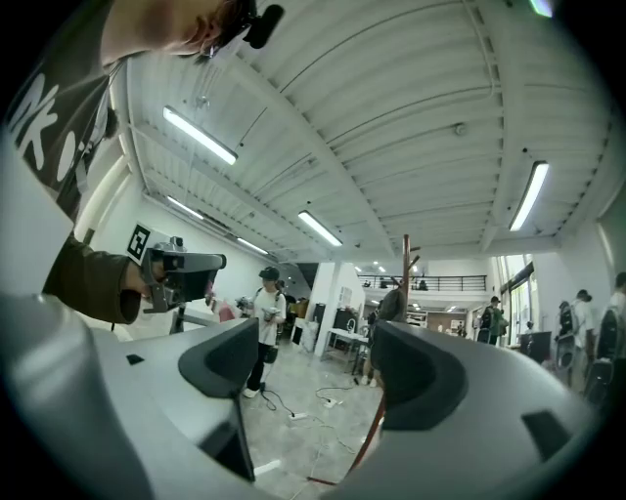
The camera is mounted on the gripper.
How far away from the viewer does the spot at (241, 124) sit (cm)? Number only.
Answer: 140.8
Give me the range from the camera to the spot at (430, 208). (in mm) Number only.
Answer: 1867
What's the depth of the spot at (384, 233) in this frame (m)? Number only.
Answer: 2.659
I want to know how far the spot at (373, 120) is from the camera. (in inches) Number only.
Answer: 43.5
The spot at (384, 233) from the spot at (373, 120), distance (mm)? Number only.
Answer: 1989
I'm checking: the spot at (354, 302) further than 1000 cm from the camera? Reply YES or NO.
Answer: NO.
